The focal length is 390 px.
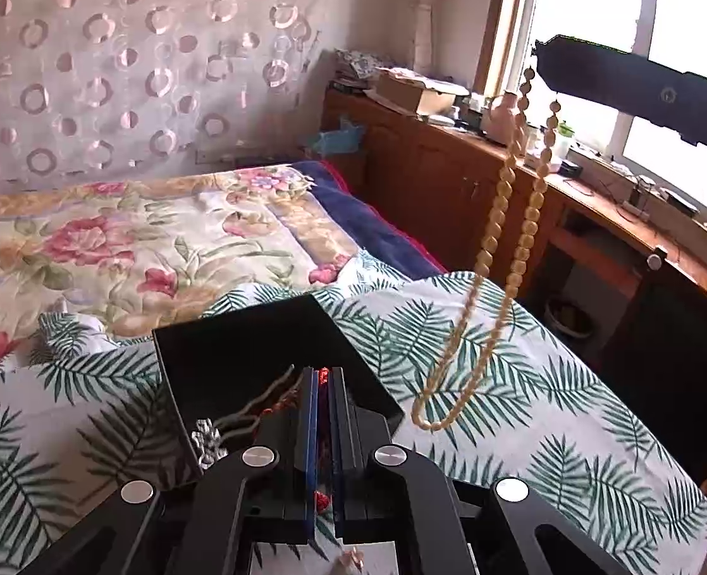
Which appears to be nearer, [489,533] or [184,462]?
[489,533]

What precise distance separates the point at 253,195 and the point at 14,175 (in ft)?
4.36

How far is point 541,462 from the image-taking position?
0.907ft

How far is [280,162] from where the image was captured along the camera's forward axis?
2052 mm

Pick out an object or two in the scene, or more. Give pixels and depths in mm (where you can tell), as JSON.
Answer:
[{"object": "black open box", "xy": [254, 358], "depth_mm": 293}, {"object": "palm-leaf cloth", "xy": [545, 422], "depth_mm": 314}, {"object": "necklace", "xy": [501, 207]}, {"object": "wooden cabinet", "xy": [450, 169], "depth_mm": 1524}]

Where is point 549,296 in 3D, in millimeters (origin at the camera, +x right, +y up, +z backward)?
(836, -39, -1504)

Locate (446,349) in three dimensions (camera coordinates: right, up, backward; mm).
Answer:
(90, -60, -366)

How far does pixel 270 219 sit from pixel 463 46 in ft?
4.87

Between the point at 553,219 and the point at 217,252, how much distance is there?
1.08 meters

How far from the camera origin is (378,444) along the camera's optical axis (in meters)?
0.09

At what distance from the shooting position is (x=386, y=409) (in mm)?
240

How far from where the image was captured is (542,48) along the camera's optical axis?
86 mm

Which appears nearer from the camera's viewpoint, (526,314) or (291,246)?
(526,314)

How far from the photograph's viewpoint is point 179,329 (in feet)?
0.81

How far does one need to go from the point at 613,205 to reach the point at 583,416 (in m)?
1.23

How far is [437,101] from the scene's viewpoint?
1.62 m

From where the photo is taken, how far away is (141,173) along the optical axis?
1.73 m

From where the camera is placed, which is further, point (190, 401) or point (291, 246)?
point (291, 246)
